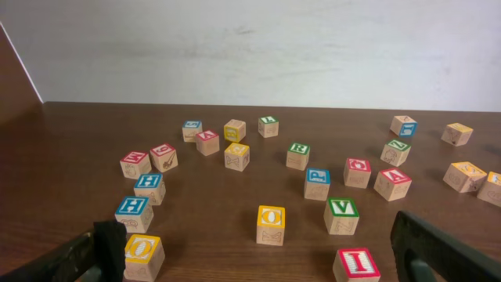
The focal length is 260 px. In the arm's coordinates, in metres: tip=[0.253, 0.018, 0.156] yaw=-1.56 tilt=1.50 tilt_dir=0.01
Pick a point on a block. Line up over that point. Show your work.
Block: at (270, 233)
Spot straight below the gripper: below the image
Gap right in the image ≈ 0.024 m
Gap up in the image ≈ 0.125 m
Image right, in the arm's axes = (cos(yaw), sin(yaw)) = (cos(-1.56), sin(-1.56)) = (0.011, -1.000)
Image up, in the arm's axes = (-sin(yaw), cos(yaw)) = (1.000, 0.011)
Move = gap right × image right + gap up × image up = 0.024 × (0.011, -1.000) + 0.125 × (1.000, 0.011) = (0.125, -0.023) m
New position = tip + move = (0.253, 0.018) + (0.125, -0.023) = (0.378, -0.005) m
Distance to move = √(0.125² + (-0.023)²) = 0.127 m
Lined up before the move (within 0.02 m)? 0.127 ≥ 0.02, so no
